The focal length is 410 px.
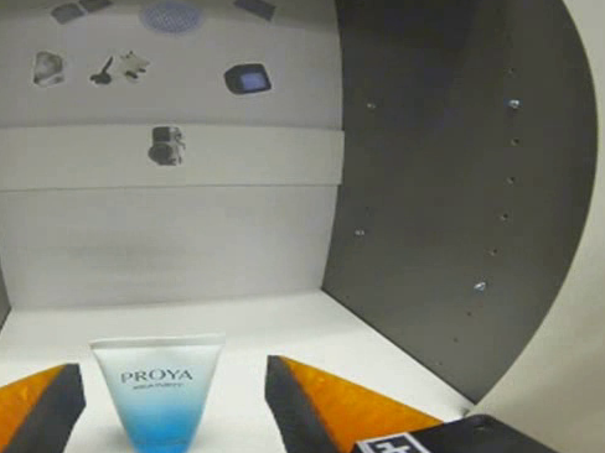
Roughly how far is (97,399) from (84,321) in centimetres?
12.9

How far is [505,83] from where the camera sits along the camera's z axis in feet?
0.821

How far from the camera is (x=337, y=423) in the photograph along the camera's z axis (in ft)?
0.336

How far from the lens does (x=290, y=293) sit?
1.577 feet

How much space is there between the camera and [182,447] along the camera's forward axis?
0.583ft

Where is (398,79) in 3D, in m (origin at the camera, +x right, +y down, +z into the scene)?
(0.098, -0.153, 0.353)

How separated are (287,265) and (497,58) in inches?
13.20

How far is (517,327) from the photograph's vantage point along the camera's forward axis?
0.849ft

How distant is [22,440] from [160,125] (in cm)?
35.1

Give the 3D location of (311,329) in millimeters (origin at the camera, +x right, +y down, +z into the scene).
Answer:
(13, 119, 402)

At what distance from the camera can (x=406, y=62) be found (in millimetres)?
339

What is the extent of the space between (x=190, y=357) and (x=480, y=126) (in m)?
0.267

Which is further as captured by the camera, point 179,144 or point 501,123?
point 179,144

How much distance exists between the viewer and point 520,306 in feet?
0.848

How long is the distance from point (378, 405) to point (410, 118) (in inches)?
11.81

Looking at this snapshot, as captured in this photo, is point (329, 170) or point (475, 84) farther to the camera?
point (329, 170)

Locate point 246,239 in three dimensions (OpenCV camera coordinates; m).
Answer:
(-0.060, 0.016, 0.436)

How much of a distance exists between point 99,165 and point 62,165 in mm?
36

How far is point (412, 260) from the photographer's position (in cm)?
36.5

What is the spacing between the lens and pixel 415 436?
0.086 meters

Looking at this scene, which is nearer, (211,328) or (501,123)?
(501,123)
